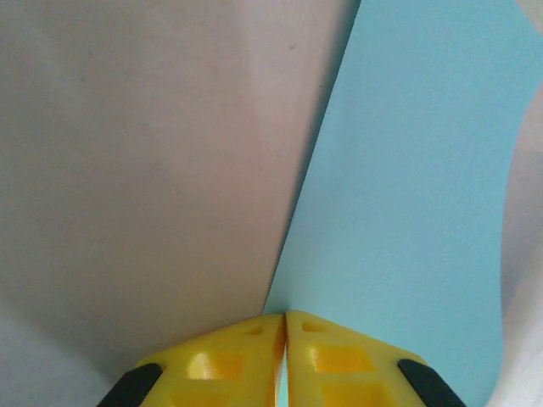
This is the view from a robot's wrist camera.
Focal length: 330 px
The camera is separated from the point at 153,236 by 2.5 inches.
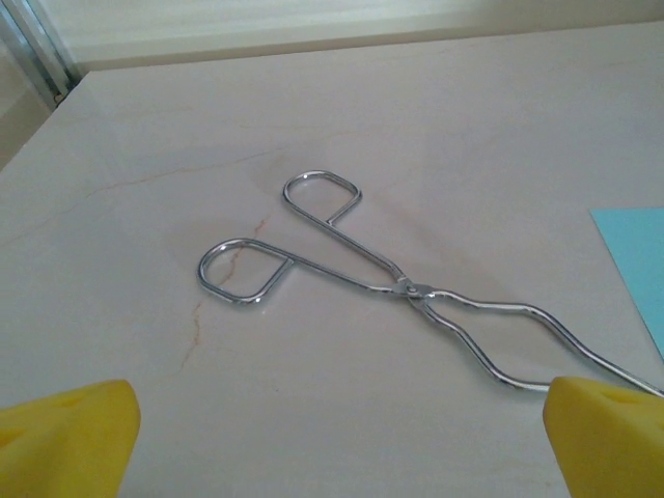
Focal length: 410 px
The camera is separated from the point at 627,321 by 6.8 inches.
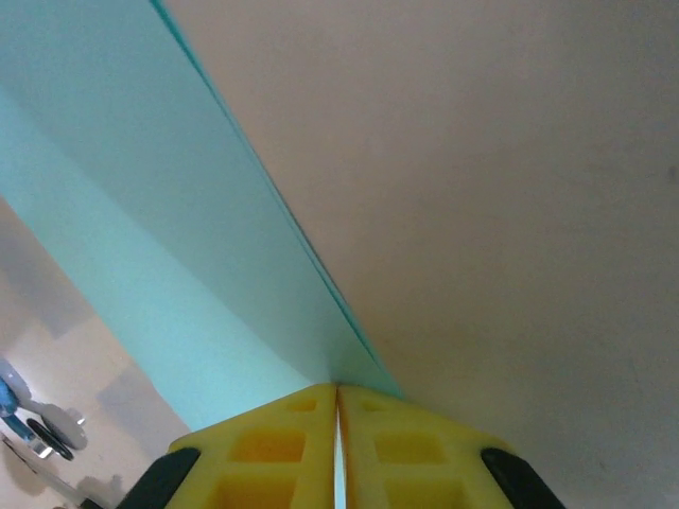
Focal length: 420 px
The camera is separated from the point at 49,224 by 4.8 inches.
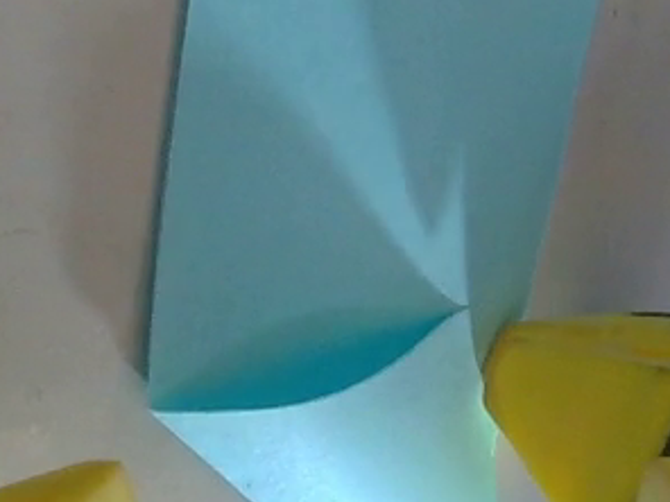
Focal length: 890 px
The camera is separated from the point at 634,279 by 9.1 inches.
